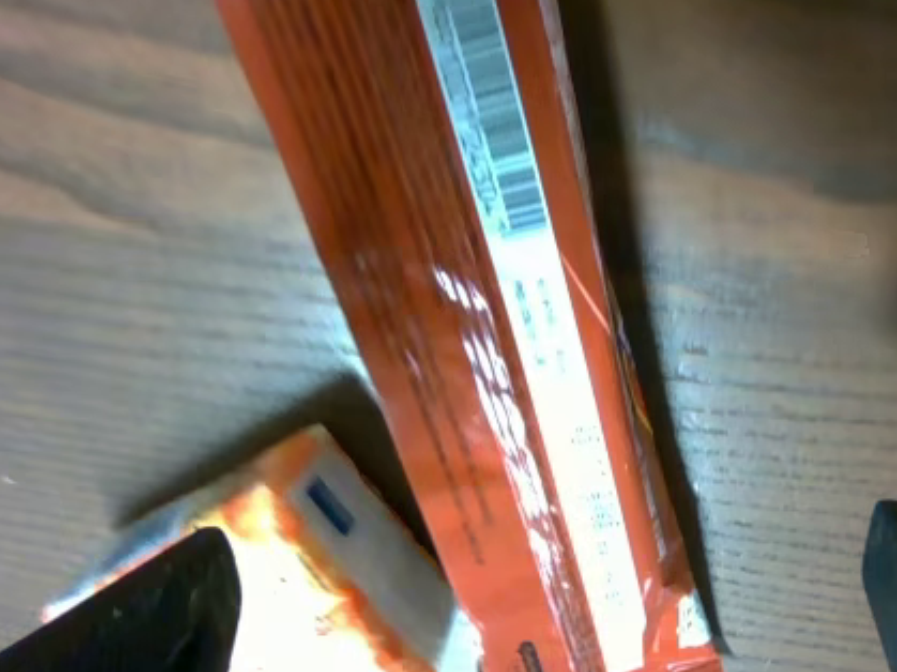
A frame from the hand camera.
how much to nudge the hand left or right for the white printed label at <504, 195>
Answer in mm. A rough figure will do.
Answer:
It's 4 mm to the left.
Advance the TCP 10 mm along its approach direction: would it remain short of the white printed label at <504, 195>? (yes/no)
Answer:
Yes.
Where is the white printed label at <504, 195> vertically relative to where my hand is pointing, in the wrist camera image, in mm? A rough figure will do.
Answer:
47 mm up.
